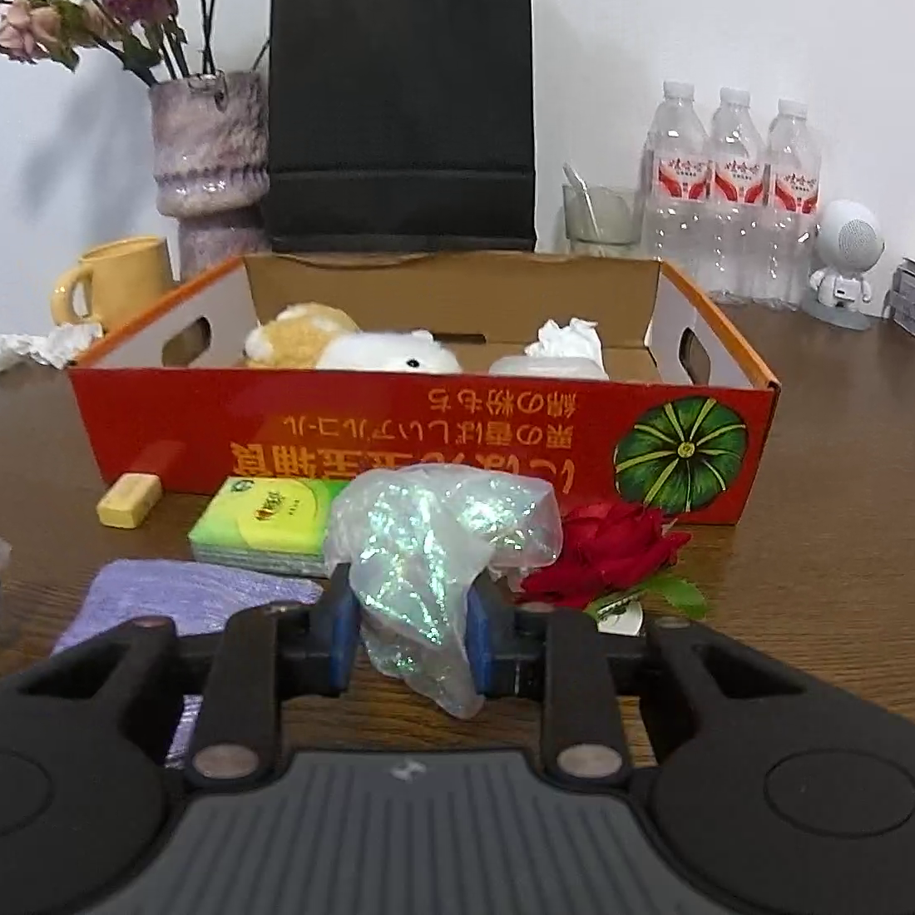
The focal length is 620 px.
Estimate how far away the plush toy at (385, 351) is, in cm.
33.7
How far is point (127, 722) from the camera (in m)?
0.063
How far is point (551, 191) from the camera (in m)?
0.617
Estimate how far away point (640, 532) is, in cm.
18.9
